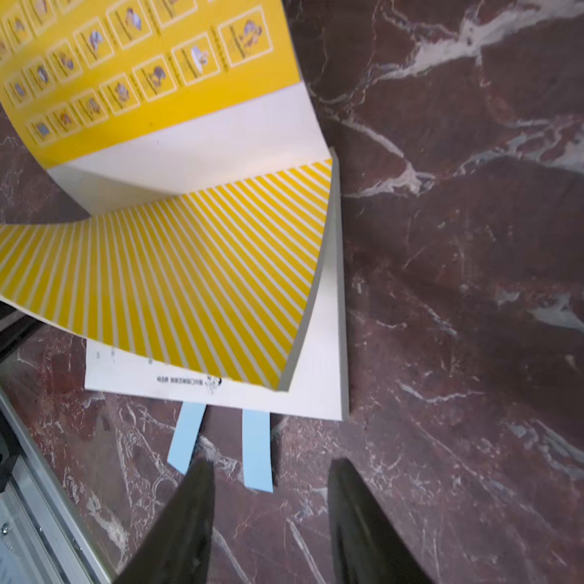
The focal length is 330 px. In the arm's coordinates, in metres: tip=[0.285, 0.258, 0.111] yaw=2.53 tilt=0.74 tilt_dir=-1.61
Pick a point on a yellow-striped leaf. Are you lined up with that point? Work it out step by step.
Yellow-striped leaf: at (162, 283)
Spot straight below the gripper: (348, 409)
Offset right in the image ≈ -0.079 m
Offset up in the image ≈ 0.061 m
Image right, in the arm's axes = (cos(yaw), sin(yaw)) = (cos(2.53), sin(2.53)) = (-0.819, 0.574)
Image up, in the arm's axes = (-sin(yaw), cos(yaw)) = (-0.574, -0.819)
Move = offset right · image right + offset up · image up = -0.079 · (-0.819, 0.574) + 0.061 · (-0.574, -0.819) = (0.030, -0.095) m
New position = tip + move = (0.285, 0.258) + (0.030, -0.095) = (0.315, 0.163) m
Length of the move = √(0.030² + (-0.095)²) = 0.100 m
Lined up (within 0.02 m)? 0.100 ≥ 0.02, so no
